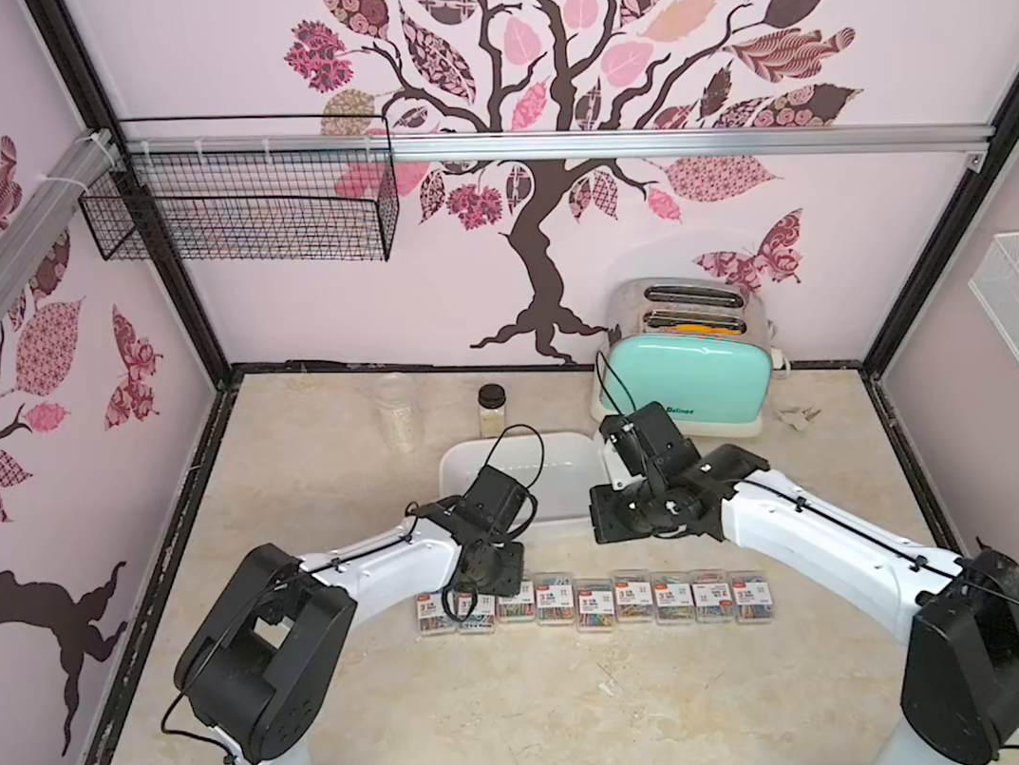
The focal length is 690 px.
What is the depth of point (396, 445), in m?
1.114
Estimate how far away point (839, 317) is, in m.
1.206
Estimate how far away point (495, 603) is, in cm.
92.4
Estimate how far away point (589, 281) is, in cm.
115.0
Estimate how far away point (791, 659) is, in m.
0.898
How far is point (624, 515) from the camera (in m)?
0.766
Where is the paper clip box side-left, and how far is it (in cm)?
(595, 602), 92.1 cm
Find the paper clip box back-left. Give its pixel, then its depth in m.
(518, 607), 0.930 m
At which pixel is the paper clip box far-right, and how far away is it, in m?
(633, 588), 0.936 m
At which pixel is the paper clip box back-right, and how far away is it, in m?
(673, 591), 0.935 m
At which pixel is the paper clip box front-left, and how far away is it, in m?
(554, 592), 0.933 m
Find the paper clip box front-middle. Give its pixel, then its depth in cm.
(481, 618), 91.8 cm
